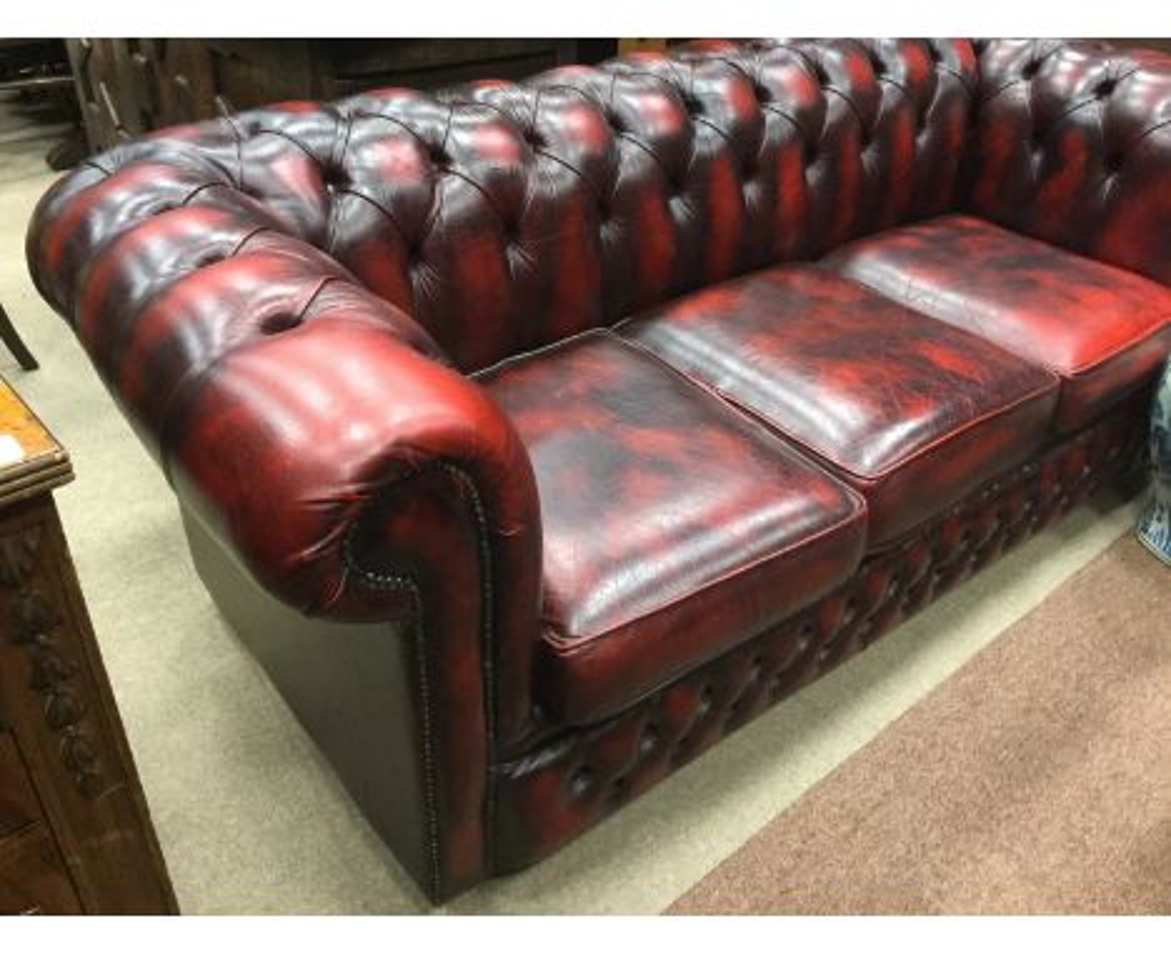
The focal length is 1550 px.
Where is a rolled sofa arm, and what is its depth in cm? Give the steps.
Location: (314, 444)
Endpoints: (103, 158), (524, 722)
Size in the image = sqrt((524 - 103)^2 + (722 - 158)^2) = 704 px
True size: about 75.7 cm
Distance = focal length * true size / size in the image = 1550 * 75.7 / 704 = 166.7 cm
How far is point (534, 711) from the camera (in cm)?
189.8
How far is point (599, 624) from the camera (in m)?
1.859
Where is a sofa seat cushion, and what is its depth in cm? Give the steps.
Location: (856, 386)
Endpoints: (636, 316), (1032, 451)
Size in the image = sqrt((1032 - 636)^2 + (451 - 316)^2) = 418 px
True size: about 61.2 cm
Distance = focal length * true size / size in the image = 1550 * 61.2 / 418 = 226.9 cm
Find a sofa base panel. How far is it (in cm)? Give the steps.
Location: (796, 644)
Endpoints: (496, 839), (1142, 429)
Size in the image = sqrt((1142 - 496)^2 + (839 - 429)^2) = 765 px
True size: about 106.8 cm
Distance = focal length * true size / size in the image = 1550 * 106.8 / 765 = 216.4 cm
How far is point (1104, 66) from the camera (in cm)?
267.6
